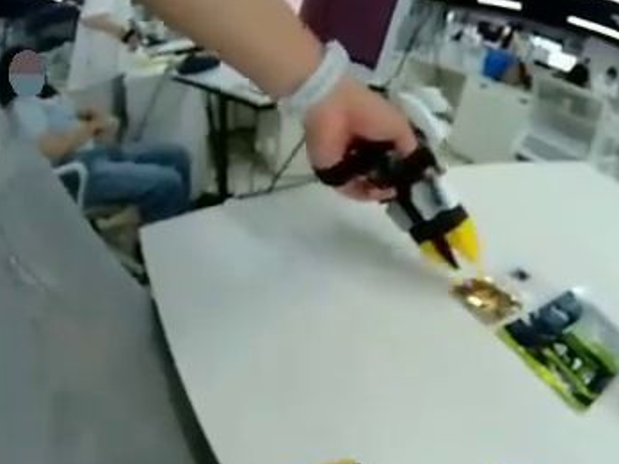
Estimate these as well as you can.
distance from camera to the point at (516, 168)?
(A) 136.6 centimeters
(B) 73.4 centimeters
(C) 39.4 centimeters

B

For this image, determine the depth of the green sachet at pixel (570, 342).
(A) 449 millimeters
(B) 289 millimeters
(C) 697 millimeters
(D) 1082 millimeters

B

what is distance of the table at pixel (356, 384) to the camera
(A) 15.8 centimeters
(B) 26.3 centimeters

B

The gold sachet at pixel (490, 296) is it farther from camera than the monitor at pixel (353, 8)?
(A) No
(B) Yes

A

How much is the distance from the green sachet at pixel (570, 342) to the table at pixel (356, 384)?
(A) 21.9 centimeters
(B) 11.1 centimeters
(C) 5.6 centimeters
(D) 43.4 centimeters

A

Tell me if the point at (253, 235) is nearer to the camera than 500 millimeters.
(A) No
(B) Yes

B

